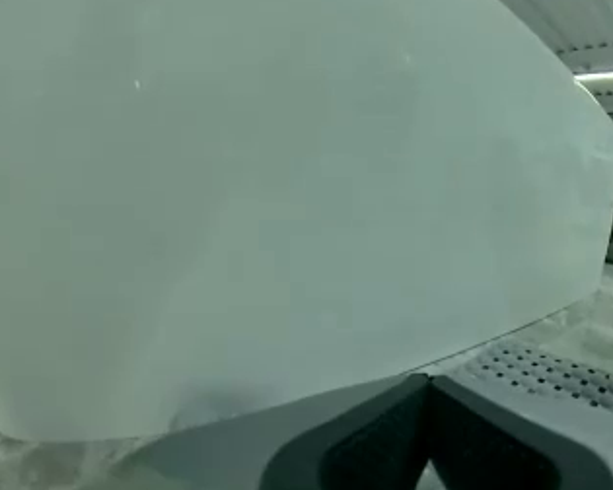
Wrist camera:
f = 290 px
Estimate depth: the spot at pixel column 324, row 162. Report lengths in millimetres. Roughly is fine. 263
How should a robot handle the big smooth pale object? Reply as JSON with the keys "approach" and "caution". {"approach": "move slowly and make contact gently, looking for an edge to hold", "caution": "the broad face looks smooth, so the fingers may slip or scratch it"}
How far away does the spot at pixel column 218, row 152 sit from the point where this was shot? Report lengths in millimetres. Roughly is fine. 235
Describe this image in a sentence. A large, smooth, pale greenish-white object fills most of the view, with dark gripper fingers at the bottom and perforated pale surfaces at the right.
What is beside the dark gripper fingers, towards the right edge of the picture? A pale surface dotted with rows of small dark holes is to the right of the gripper fingers.
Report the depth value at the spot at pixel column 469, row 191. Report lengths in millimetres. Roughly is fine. 328
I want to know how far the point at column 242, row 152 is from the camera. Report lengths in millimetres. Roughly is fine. 241
